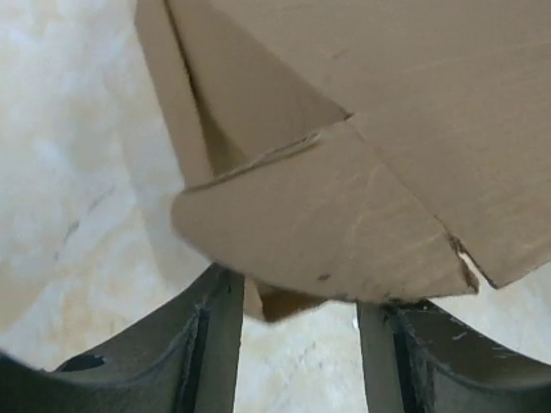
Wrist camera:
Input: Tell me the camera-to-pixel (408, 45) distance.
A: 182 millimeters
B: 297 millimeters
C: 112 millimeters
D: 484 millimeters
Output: A
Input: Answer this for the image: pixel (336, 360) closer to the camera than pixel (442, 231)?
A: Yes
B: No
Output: B
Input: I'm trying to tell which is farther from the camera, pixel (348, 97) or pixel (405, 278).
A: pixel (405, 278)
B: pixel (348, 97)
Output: B
